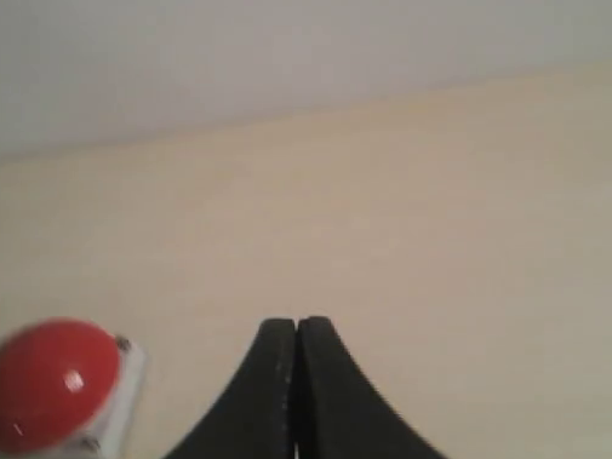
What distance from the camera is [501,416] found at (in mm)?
359

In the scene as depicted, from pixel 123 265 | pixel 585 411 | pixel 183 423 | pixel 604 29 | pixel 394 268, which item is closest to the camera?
pixel 585 411

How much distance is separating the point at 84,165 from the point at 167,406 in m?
0.295

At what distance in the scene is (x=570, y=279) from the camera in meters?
0.412

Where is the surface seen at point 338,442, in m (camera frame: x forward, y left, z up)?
(0.076, -0.004, -0.026)

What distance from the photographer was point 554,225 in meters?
0.444

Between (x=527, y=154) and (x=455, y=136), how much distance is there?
6.3 cm

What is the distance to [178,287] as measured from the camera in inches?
18.22

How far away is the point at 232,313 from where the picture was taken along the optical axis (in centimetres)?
43.9

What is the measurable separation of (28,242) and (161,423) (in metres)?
0.235

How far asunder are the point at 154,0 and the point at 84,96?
129 mm

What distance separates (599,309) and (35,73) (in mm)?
491

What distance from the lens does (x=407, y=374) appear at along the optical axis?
385 mm

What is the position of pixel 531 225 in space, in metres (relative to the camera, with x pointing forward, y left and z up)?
(0.447, -0.166, 0.003)

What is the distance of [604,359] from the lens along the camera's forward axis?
37.2 centimetres

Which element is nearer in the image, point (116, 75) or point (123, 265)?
point (123, 265)

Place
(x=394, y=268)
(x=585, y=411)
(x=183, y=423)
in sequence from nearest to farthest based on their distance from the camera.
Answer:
(x=585, y=411)
(x=183, y=423)
(x=394, y=268)

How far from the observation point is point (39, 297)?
0.482 m

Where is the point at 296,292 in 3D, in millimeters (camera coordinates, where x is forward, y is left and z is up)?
(442, 7, -46)

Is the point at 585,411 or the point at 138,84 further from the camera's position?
the point at 138,84

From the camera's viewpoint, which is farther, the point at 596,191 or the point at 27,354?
the point at 596,191

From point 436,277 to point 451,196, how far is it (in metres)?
0.082

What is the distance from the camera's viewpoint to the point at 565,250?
1.407ft
